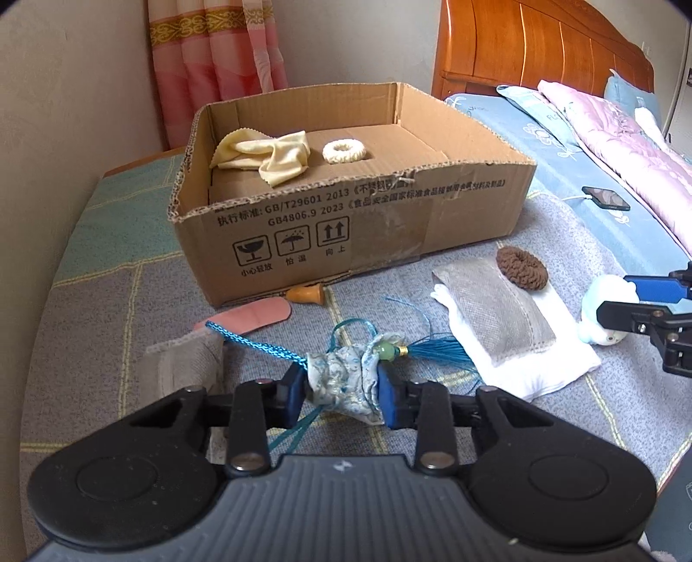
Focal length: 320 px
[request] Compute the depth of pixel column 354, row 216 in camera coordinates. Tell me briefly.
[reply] The depth is 18.5 cm.
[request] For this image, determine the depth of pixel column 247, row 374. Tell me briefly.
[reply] Approximately 17.8 cm.
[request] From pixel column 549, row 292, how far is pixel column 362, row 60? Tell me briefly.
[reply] I'd say 116.7 cm.
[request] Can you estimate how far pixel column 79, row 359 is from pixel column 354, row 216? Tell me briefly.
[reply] About 22.1 cm, straight-line.
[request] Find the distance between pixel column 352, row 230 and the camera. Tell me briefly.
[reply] I'd estimate 19.3 cm.
